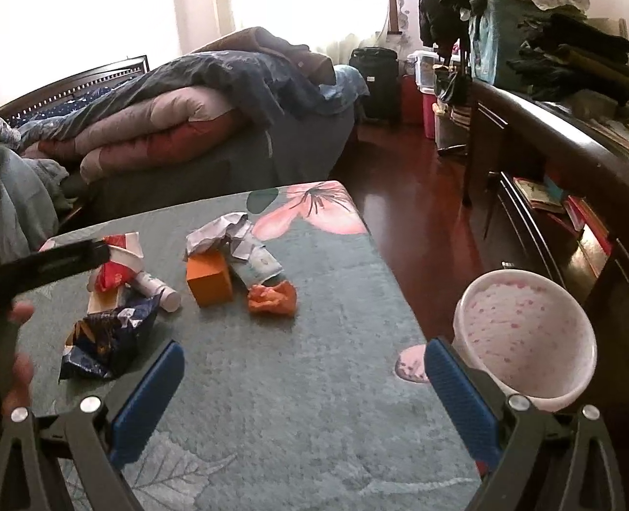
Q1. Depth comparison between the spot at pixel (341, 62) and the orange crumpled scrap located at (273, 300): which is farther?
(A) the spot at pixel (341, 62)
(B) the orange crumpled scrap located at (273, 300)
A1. A

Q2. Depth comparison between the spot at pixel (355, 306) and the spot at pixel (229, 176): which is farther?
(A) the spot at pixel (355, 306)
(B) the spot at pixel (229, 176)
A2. B

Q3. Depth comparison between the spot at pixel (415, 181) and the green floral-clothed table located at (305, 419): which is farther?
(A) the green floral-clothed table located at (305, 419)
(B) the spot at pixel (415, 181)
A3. B

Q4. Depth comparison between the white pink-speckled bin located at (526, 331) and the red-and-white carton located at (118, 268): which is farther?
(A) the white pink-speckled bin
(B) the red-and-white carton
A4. A

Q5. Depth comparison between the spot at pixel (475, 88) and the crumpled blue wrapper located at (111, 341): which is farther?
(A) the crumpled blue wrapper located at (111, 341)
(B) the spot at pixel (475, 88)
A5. B

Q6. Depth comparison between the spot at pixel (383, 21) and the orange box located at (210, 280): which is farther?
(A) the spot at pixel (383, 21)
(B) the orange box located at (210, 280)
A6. A

